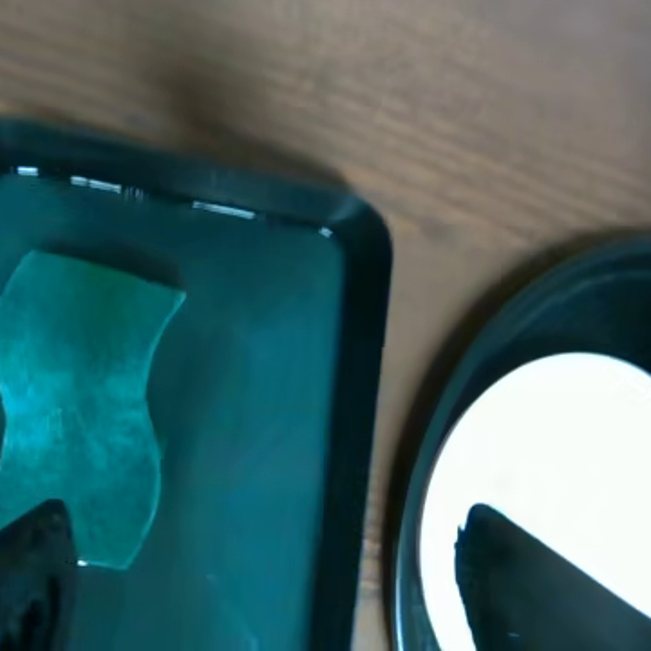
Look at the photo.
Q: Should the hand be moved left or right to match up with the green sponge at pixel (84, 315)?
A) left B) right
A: A) left
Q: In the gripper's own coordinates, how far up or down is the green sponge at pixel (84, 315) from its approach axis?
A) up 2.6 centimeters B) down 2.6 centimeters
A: B) down 2.6 centimeters
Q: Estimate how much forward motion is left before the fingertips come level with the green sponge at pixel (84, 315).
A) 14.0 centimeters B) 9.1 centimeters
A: A) 14.0 centimeters
